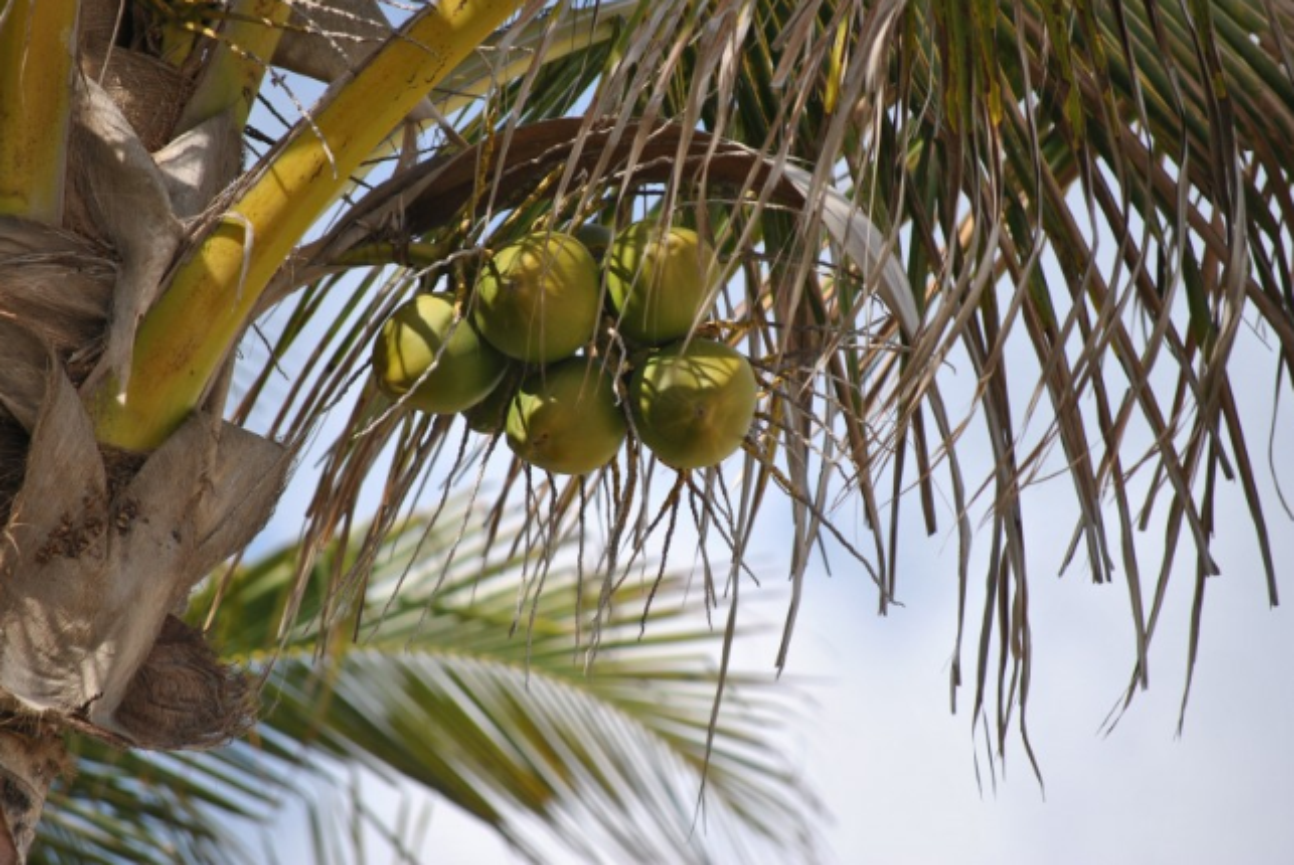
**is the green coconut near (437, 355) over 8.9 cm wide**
Yep

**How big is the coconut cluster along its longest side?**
59 cm

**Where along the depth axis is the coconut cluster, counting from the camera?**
408 cm

